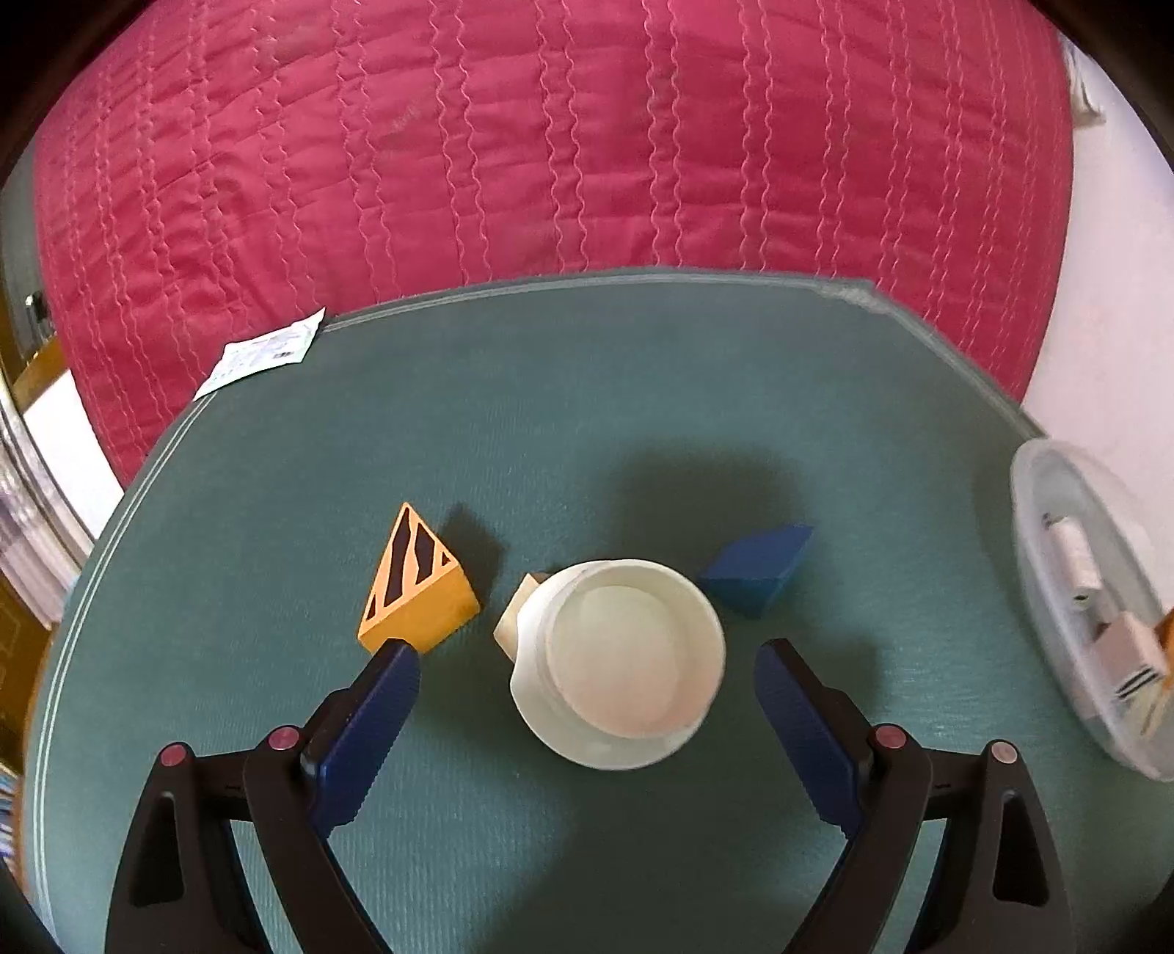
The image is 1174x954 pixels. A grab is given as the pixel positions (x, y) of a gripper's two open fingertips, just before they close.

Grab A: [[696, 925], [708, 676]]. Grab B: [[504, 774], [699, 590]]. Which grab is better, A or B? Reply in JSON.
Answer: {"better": "B", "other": "finger_hits_object"}

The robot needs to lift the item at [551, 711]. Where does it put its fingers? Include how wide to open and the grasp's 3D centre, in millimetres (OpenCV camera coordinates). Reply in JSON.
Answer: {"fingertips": [[484, 678], [747, 672]], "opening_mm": 80, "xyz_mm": [8, 49, 127]}

